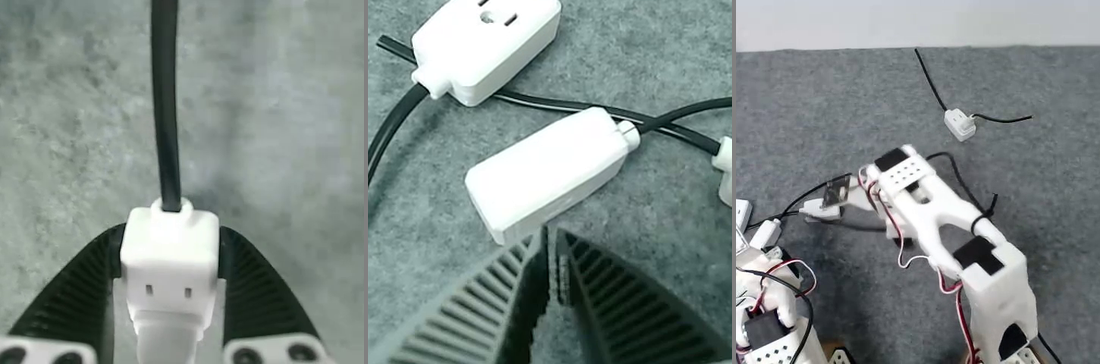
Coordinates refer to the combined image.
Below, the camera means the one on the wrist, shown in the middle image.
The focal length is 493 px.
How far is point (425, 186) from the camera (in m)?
0.139
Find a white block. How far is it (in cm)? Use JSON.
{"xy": [551, 172], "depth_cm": 12.6}
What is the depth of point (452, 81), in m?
0.135
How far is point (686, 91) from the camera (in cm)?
16.6
